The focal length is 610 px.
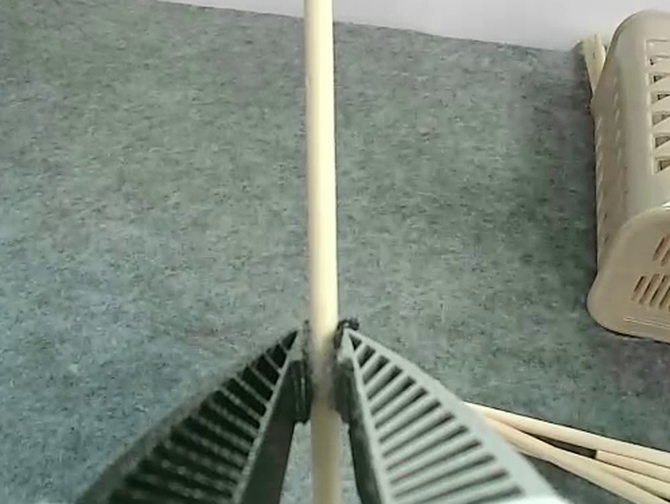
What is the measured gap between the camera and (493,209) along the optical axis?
1.067ft

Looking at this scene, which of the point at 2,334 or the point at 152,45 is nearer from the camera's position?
the point at 2,334

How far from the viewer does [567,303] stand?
0.922ft

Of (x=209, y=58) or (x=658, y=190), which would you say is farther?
(x=209, y=58)

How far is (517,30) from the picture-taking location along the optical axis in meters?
0.445

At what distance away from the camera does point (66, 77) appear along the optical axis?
42.4 centimetres

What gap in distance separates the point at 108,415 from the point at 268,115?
0.216m

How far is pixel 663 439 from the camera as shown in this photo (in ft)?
0.772

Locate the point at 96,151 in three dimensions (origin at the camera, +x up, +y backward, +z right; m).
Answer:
(0.060, -0.366, -0.144)

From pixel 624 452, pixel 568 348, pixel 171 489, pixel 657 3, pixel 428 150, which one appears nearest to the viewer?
pixel 171 489

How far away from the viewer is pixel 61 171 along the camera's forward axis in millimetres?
354

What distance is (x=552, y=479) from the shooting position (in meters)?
0.226

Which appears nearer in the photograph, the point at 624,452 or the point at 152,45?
the point at 624,452

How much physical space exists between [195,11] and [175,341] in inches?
12.69

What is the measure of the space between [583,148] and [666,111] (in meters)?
0.097

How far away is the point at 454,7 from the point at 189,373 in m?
0.334

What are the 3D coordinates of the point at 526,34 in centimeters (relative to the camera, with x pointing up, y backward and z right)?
(15.8, -44.4, 13.9)

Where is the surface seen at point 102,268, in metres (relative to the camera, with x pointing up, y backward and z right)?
(-0.008, -0.301, -0.115)

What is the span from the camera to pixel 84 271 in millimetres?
300

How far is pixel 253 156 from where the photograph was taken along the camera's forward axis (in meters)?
0.360

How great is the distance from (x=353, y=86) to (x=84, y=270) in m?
0.212

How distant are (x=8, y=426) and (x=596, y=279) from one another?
0.826 ft

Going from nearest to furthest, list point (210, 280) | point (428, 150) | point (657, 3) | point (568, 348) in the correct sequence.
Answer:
point (568, 348) < point (210, 280) < point (428, 150) < point (657, 3)
